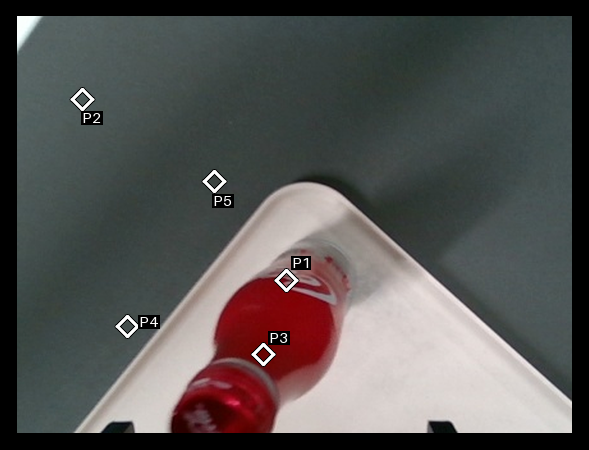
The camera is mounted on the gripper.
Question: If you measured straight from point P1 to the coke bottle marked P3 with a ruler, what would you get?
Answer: My estimate is 44 mm.

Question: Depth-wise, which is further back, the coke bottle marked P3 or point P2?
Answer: Point P2 is the farther one.

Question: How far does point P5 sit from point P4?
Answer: About 117 mm.

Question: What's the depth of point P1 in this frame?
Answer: Somewhere near 209 mm.

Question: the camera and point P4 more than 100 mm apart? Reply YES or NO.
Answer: YES.

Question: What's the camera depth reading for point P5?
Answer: Roughly 312 mm from the viewpoint.

